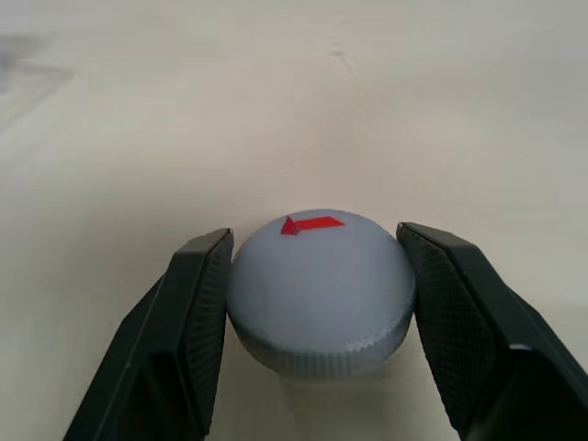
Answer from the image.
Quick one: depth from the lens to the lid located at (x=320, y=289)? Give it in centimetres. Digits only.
7.7
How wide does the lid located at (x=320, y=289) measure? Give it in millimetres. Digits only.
43
